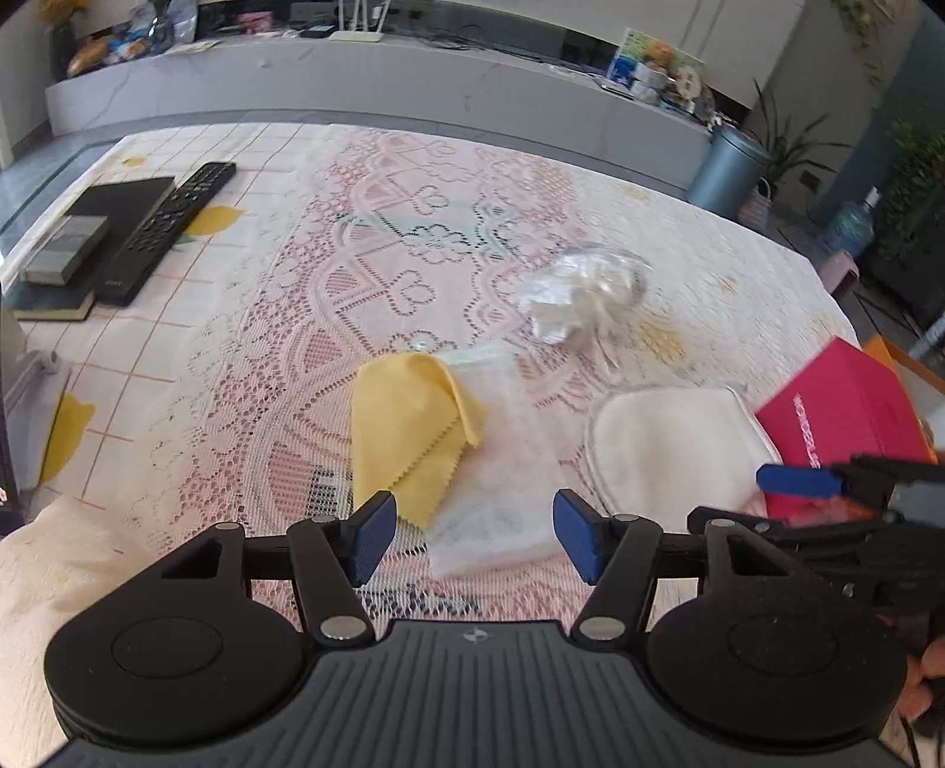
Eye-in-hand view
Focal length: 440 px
Q1. Pretend the robot grabs the yellow cloth at <414, 422> and brings it to the remote. Does the gripper carry it left or right in the frame?
A1. Left.

Q2. Is the yellow cloth at <414, 422> wider than a width of 0.04 meters?
A2. Yes.

Q3. To drag the remote across to the yellow cloth at <414, 422>, does it go up or down in the image?
A3. Down.

